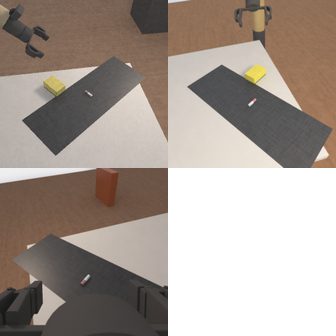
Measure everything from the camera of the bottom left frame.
In camera coordinates, the battery at (85,280) has a depth of 0.46m.
The actual distance between the spot at pixel (73,199) and the battery at (85,280) is close to 2.60m.
The camera is separated from the spot at pixel (98,209) by 2.42m.
The depth of the spot at pixel (73,199) is 2.77m.
The Euclidean distance from the spot at pixel (48,217) to the spot at pixel (6,234) measures 0.71m.
The direct distance between the spot at pixel (63,203) and the spot at pixel (1,261) works out to 1.65m.
